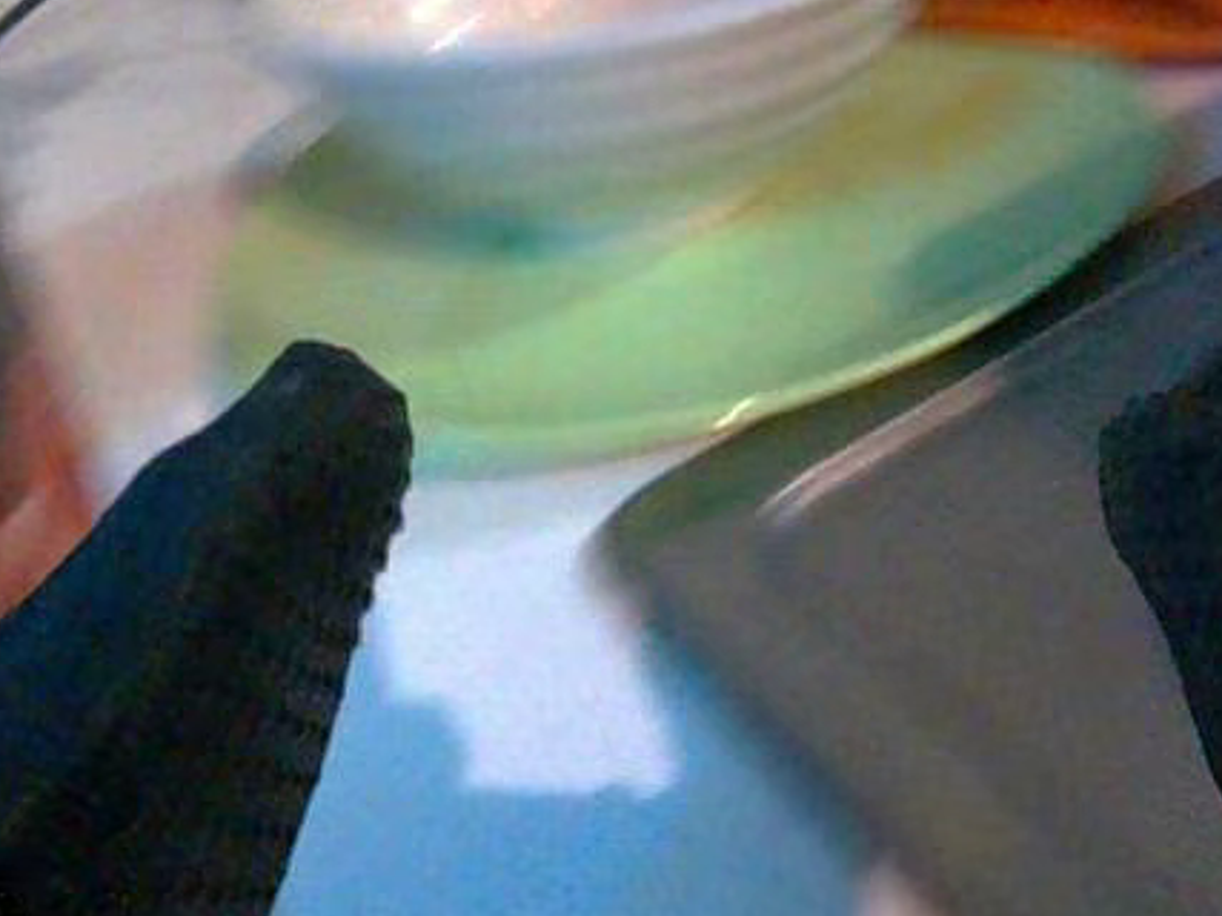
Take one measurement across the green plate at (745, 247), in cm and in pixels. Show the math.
Physical span: about 20.9 cm
Edge pixels: (220, 336), (1155, 179)
Span in the image = sqrt((1155 - 220)^2 + (336 - 179)^2) = 948 px
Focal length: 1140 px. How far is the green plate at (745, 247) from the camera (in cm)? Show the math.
Distance = focal length * physical span / span in the image = 1140 * 20.9 / 948 = 25.1 cm
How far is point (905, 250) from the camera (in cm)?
25.1
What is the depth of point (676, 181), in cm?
24.2
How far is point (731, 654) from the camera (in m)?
0.172
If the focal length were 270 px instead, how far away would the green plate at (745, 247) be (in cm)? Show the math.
Distance = focal length * physical span / span in the image = 270 * 20.9 / 948 = 6.0 cm
